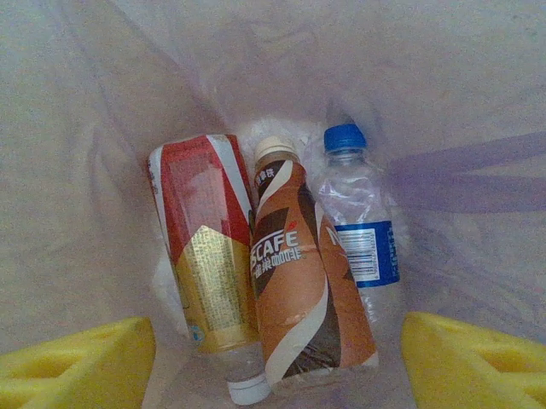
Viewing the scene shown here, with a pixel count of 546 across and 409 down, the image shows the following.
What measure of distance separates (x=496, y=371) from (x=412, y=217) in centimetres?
19.0

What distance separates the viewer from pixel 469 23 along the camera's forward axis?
11.1 centimetres

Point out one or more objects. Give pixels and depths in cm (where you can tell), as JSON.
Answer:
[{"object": "clear blue-capped bottle", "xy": [358, 230]}, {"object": "brown coffee bottle", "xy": [299, 273], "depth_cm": 15.2}, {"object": "red-and-gold bottle", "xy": [205, 247], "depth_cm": 20.9}]

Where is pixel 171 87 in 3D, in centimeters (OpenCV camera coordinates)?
(-5.4, -6.2, 17.4)

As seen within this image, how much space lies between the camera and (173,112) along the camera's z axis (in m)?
0.20

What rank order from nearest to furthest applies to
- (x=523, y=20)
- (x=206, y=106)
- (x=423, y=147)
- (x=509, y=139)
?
(x=523, y=20), (x=509, y=139), (x=423, y=147), (x=206, y=106)

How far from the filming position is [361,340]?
14.2 cm

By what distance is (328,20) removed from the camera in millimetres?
133

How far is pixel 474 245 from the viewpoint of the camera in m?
0.18

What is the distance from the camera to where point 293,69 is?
179 mm

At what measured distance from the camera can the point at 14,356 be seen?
68 millimetres

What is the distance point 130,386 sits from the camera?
3.17 inches

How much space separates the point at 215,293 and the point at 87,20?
154mm

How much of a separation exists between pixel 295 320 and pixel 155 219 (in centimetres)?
16.2

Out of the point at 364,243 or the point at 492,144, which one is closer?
the point at 492,144

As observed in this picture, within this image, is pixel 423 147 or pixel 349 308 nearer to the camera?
pixel 349 308

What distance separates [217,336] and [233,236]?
0.207 feet

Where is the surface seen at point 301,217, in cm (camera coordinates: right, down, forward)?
(1.4, 0.6, 16.8)
